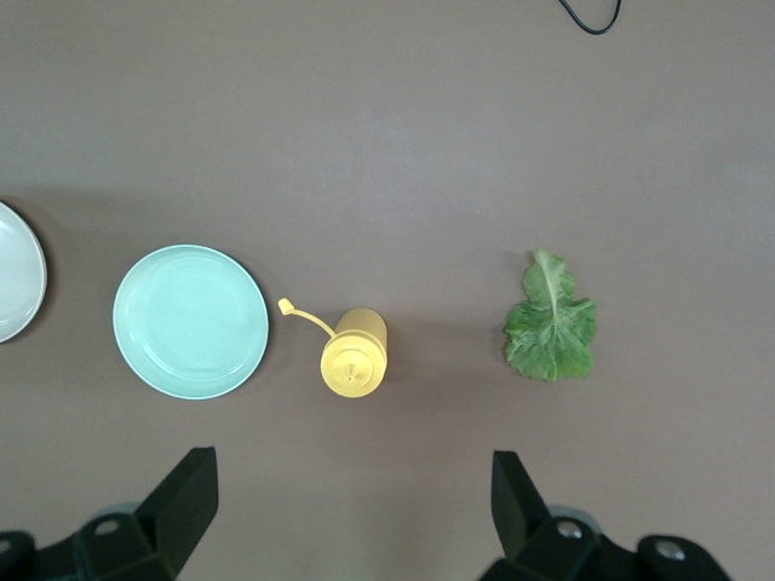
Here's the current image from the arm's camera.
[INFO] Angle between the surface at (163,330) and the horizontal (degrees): 3
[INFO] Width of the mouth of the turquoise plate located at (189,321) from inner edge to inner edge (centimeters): 18.3
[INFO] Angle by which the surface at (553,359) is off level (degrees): 6
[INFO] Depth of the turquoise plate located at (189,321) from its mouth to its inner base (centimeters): 1.5
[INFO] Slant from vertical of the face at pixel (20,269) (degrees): 83
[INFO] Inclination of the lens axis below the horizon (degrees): 83
